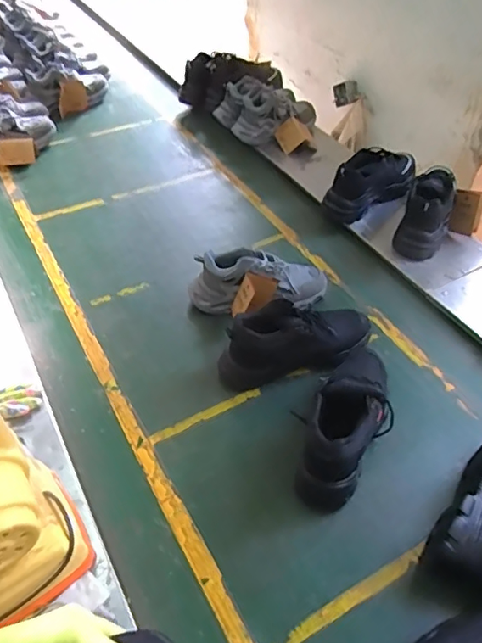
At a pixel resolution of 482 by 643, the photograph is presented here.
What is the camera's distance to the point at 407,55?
5.199ft

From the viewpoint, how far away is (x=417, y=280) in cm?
113.6

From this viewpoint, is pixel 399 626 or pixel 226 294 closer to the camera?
pixel 399 626

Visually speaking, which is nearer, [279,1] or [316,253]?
[316,253]

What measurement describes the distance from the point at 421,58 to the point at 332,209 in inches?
26.19

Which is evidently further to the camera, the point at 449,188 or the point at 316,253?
the point at 316,253

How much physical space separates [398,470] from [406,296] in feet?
1.413

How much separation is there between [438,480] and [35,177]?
1255 millimetres

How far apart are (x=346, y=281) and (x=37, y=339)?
70.9 cm

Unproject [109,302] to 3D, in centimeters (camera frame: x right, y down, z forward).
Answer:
(-28.8, -4.2, 112.5)

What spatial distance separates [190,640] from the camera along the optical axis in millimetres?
701

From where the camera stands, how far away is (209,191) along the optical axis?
1.441 meters

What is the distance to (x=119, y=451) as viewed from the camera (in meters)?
0.881

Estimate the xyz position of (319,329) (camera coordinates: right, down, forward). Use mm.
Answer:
(144, 15, 941)

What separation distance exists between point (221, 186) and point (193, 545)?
995 millimetres

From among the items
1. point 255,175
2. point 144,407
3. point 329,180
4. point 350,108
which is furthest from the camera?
point 350,108

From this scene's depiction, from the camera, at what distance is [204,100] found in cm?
161.1

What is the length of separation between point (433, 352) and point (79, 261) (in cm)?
82.2

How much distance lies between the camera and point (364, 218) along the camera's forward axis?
4.294ft

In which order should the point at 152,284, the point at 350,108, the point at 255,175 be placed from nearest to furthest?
the point at 152,284 → the point at 255,175 → the point at 350,108

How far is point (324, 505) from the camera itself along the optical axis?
0.826 m

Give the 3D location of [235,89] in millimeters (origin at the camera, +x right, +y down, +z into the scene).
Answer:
(-16, -690, 1531)

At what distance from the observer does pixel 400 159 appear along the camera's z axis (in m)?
1.338
